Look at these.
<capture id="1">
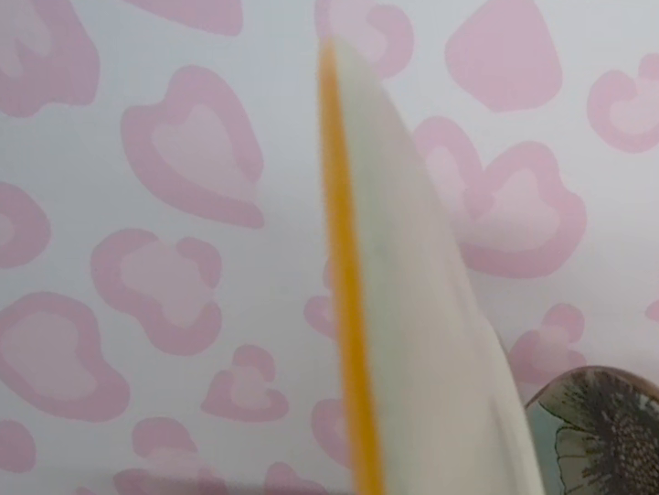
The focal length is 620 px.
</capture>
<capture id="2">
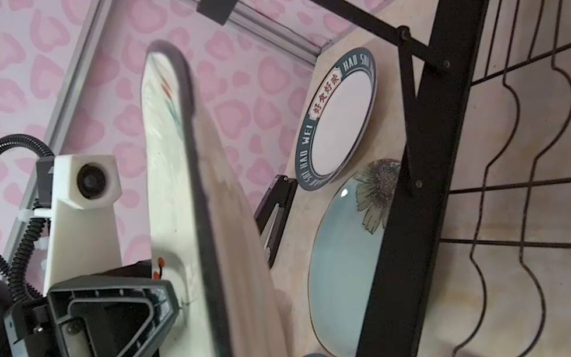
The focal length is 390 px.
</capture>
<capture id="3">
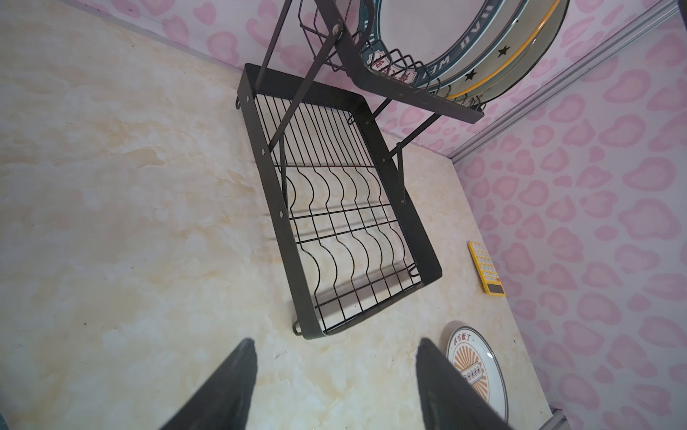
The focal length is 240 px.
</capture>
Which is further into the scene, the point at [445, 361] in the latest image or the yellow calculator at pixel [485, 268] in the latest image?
Probably the yellow calculator at pixel [485, 268] in the latest image.
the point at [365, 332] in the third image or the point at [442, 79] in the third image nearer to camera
The point at [442, 79] in the third image is in front.
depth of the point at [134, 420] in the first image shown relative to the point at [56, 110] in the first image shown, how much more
About 5.7 centimetres further away.
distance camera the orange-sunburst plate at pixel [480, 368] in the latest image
About 50.2 centimetres.
